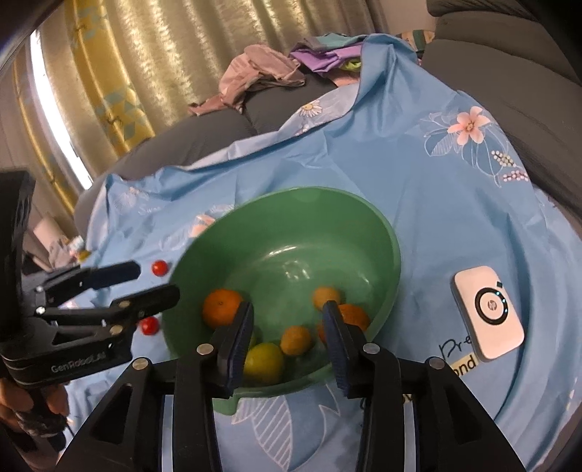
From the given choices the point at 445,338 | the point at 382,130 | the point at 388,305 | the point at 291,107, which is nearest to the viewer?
the point at 388,305

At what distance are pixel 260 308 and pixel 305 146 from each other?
36.6 centimetres

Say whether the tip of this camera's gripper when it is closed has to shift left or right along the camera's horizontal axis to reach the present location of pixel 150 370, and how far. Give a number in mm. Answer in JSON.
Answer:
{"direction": "left", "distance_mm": 50}

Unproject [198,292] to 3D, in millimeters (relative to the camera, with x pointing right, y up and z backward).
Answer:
(-98, -47, -223)

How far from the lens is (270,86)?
523mm

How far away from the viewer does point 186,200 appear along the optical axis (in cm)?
53.8

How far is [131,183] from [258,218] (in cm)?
51.0

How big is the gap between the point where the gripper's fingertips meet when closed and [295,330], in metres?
0.062

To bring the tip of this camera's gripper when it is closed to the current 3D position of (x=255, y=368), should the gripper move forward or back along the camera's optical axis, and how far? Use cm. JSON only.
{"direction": "forward", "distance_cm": 2.5}

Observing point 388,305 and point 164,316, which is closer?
point 388,305

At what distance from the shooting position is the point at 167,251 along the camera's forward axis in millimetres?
364

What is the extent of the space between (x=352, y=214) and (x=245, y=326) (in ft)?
0.486

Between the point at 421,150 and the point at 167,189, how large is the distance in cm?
65.2

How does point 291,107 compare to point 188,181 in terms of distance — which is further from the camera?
point 188,181

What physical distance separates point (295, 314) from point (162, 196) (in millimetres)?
561

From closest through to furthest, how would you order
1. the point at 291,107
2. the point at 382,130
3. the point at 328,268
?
the point at 328,268, the point at 382,130, the point at 291,107

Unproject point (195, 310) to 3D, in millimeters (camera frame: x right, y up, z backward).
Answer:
(-97, -63, -209)

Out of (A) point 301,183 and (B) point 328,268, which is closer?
(B) point 328,268

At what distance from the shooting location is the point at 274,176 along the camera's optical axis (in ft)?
1.316

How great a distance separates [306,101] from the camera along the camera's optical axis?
518mm

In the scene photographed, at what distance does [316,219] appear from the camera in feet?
0.777

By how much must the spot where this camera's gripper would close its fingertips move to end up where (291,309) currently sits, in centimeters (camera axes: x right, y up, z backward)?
(0.0, -2.3, -9.0)

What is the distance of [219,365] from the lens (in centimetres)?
6.9

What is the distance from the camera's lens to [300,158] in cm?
43.9

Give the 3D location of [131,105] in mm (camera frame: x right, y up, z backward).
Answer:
(-767, 697, -709)

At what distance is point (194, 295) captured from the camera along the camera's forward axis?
0.217m

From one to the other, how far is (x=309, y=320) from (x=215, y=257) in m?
0.126
